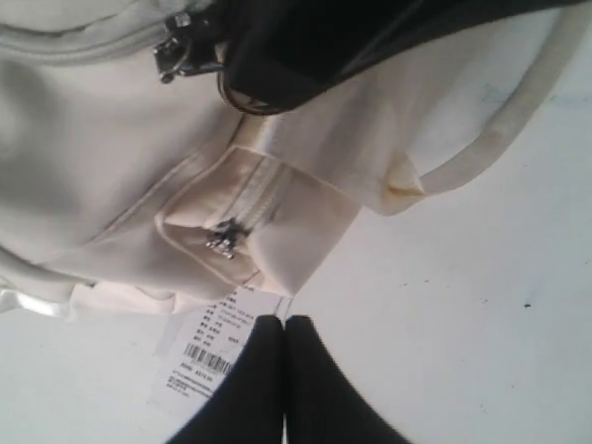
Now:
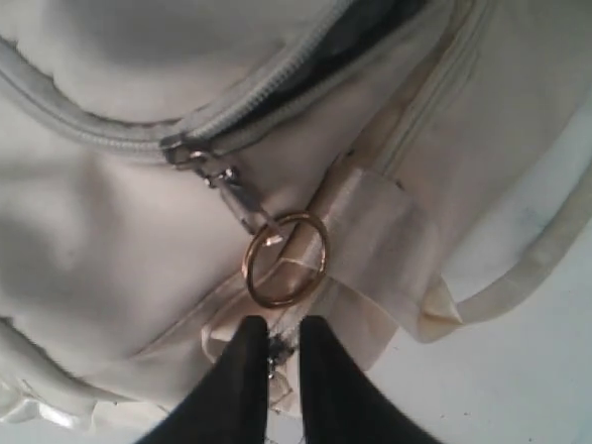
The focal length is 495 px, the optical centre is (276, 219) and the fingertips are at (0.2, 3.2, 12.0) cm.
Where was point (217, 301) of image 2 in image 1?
[168, 188]
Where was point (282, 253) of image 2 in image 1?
[233, 140]
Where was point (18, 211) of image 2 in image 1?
out of view
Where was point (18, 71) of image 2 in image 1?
out of view
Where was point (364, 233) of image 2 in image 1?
[316, 117]
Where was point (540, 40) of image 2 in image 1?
out of view
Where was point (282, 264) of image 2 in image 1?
[234, 151]
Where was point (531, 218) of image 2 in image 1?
[494, 91]
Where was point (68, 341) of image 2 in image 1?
[17, 231]
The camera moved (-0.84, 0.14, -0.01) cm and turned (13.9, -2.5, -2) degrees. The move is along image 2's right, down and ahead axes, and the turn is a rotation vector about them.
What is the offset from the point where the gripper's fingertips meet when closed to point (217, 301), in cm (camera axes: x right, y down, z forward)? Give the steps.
Match in image 1: (168, 188)
Lens distortion: small
Corrected for the turn = (168, 188) rotated by (-13.9, 2.5, 2) degrees = (188, 305)
Shift in x = 188 − 217 = -29 px
Pixels from centre = 188 − 276 = -88 px
Depth = (focal length × move right − pixels from centre × move ahead) / shift = (495 × (-0.84) − (-88) × (-0.01)) / (-29) = (-415.8 − 0.88) / (-29) = -416.68 / (-29) = 14.4 cm
Right of the camera = (x − centre x) × depth / focal length = (217 − 276) × 14.4 / 495 = -1.7 cm
Down from the camera = (y − centre y) × depth / focal length = (301 − 219) × 14.4 / 495 = 2.4 cm
From the fingertips = (right, down, depth) − fingertips = (-1.7, 2.4, 14.4) − (0.2, 3.2, 12.0) = (-1.9, -0.8, 2.4) cm
Would the fingertips close on that exact spot? no
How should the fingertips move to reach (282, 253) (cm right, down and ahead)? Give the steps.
Match in image 1: (233, 140)
Lens distortion: small
Corrected for the turn = (233, 140) rotated by (-13.9, 2.5, 2) degrees = (256, 260)
Shift in x = 256 − 282 = -26 px
Pixels from centre = 256 − 276 = -20 px
Depth = (focal length × move right − pixels from centre × move ahead) / shift = (495 × (-0.84) − (-20) × (-0.01)) / (-26) = (-415.8 − 0.2) / (-26) = -416 / (-26) = 16.0 cm
Right of the camera = (x − centre x) × depth / focal length = (282 − 276) × 16.0 / 495 = 0.2 cm
Down from the camera = (y − centre y) × depth / focal length = (253 − 219) × 16.0 / 495 = 1.1 cm
From the fingertips = (right, down, depth) − fingertips = (0.2, 1.1, 16.0) − (0.2, 3.2, 12.0) = (0.0, -2.1, 4.0) cm
Would the fingertips close on that exact spot? no
